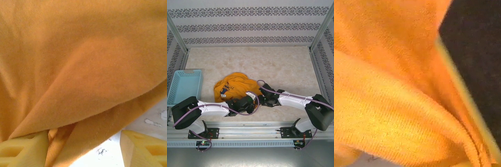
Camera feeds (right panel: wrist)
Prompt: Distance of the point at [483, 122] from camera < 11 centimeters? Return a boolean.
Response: true

